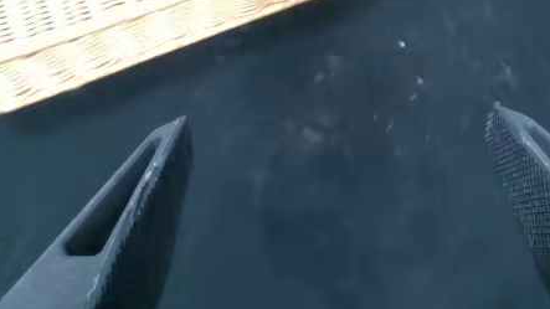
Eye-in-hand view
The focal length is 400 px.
The spot at [83, 97] or the spot at [104, 282]: which one is farther away from the camera?
1. the spot at [83, 97]
2. the spot at [104, 282]
1.
In this picture, how far from the camera is the spot at [171, 13]?
1. 15.7 centimeters
2. 29.4 centimeters
3. 8.4 centimeters
4. 4.5 centimeters
2.
So how far away from us is the spot at [522, 298] in this picture?
1. 29.6 centimeters
2. 16.0 centimeters
1.
does the spot at [463, 24] exceed 56 centimeters in distance from the camera
1. No
2. Yes
1.
What's the depth of the spot at [227, 147] in this frame?
1. 19.2 centimeters
2. 11.4 centimeters
3. 32.3 centimeters
4. 6.7 centimeters
3.
Estimate the distance between the camera and the spot at [445, 29].
1. 53.0 centimeters
2. 22.6 centimeters
3. 34.6 centimeters
3.
